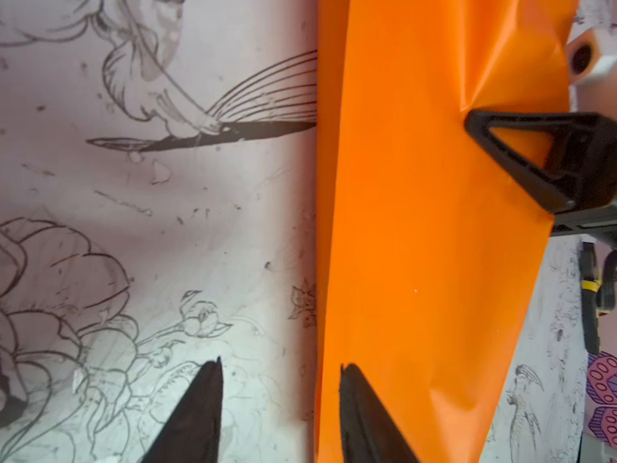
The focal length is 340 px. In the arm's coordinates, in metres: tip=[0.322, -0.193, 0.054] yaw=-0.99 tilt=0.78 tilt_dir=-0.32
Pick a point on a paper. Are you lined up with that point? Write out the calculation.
Paper: pixel (432, 209)
Spot straight below the gripper: (203, 330)
Gap right in the image ≈ 0.146 m
Gap up in the image ≈ 0.039 m
Image right, in the arm's axes = (cos(yaw), sin(yaw)) = (cos(-0.99), sin(-0.99)) = (0.549, -0.836)
Image up, in the arm's axes = (-sin(yaw), cos(yaw)) = (0.836, 0.549)
Move = gap right × image right + gap up × image up = 0.146 × (0.549, -0.836) + 0.039 × (0.836, 0.549) = (0.113, -0.101) m
New position = tip + move = (0.322, -0.193) + (0.113, -0.101) = (0.435, -0.294) m
Distance to move = √(0.113² + (-0.101)²) = 0.152 m
Lined up (within 0.02 m)? 0.152 ≥ 0.02, so no
